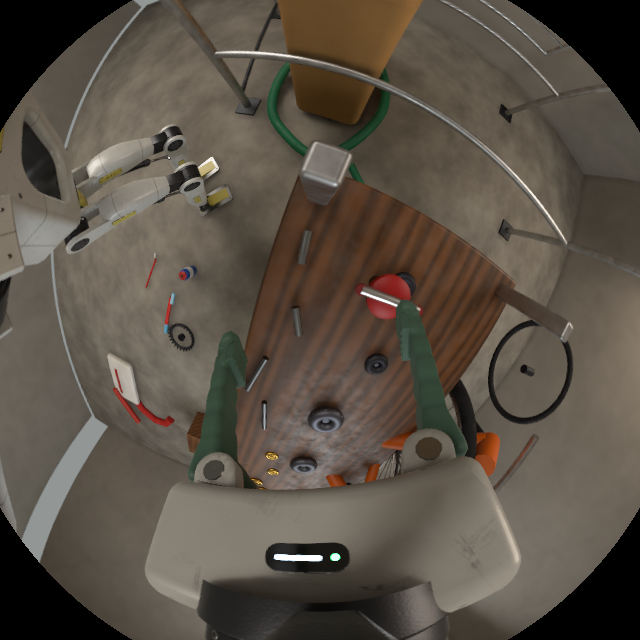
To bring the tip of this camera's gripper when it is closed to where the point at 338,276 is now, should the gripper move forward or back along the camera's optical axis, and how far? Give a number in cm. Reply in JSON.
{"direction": "forward", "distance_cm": 31.9}

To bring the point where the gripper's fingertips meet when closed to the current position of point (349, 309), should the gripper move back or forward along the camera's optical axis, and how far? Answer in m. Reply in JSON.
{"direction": "forward", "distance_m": 0.354}

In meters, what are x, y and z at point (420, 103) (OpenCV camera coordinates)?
(0.336, -0.724, 0.440)

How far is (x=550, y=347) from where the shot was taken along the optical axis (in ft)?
4.11

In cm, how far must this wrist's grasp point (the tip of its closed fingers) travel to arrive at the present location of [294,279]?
34.0

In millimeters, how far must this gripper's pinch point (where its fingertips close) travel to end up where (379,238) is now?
366

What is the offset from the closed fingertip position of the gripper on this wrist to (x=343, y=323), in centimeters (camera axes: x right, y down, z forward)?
(5.9, -0.2, 37.0)

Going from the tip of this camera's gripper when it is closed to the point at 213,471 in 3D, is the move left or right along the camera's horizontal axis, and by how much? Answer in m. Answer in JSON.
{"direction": "left", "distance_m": 0.037}

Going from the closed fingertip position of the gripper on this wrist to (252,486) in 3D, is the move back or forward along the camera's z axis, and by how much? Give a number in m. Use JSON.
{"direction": "back", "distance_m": 0.105}

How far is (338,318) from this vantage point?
21.26 inches

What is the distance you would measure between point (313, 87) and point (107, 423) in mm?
4461

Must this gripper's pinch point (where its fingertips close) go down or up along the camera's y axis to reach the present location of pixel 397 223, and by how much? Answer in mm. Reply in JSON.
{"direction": "up", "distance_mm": 224}

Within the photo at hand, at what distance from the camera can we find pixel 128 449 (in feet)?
6.56

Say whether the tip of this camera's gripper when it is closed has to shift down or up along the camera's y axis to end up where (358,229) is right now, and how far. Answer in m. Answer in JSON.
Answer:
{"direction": "up", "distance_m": 0.206}

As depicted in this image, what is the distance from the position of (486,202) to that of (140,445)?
472.6 cm

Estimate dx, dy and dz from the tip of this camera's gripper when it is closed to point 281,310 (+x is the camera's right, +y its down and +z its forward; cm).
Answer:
(-9.0, -3.3, 35.2)

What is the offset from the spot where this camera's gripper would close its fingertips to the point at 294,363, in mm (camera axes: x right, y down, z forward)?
(-67, 107, 418)

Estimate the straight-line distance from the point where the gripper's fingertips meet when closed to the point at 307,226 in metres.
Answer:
0.34

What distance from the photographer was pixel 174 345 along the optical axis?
56.23 inches

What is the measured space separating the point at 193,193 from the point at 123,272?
3.652 ft
